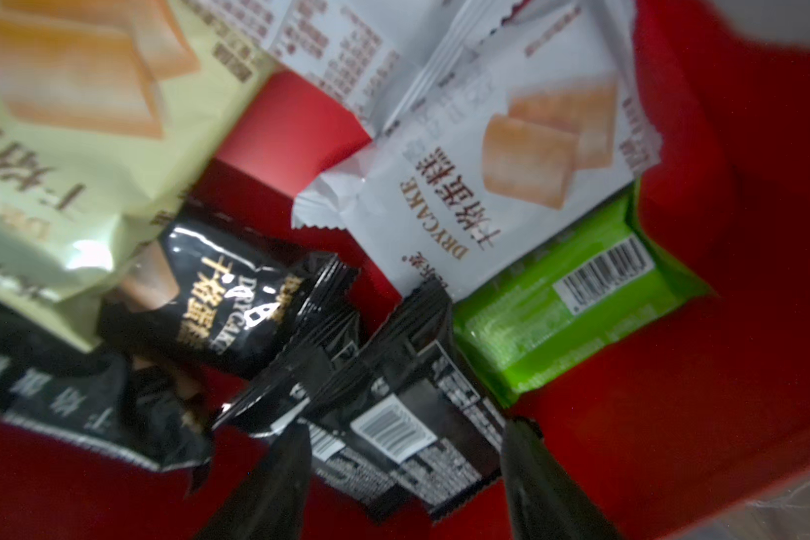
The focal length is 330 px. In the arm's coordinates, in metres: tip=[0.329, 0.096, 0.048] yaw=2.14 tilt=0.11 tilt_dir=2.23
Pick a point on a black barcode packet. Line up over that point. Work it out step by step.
Black barcode packet: at (401, 445)
Where the gripper would land: (405, 426)
Error right in the image ≈ -0.001 m
Error up in the image ≈ -0.008 m
Image right, in the arm's axes = (cos(yaw), sin(yaw)) = (cos(2.14), sin(2.14)) = (-0.539, 0.842)
Image up, in the arm's axes = (-sin(yaw), cos(yaw)) = (-0.842, -0.539)
Move = error right × image right + error up × image up = -0.001 × (-0.539, 0.842) + (-0.008) × (-0.842, -0.539) = (0.007, 0.003) m
New position = tip + move = (0.329, 0.096) + (0.007, 0.003) = (0.336, 0.099) m
Length of the move = √(0.007² + 0.003²) = 0.008 m
Lined up before moving (within 0.02 m)? 0.008 < 0.02, so yes
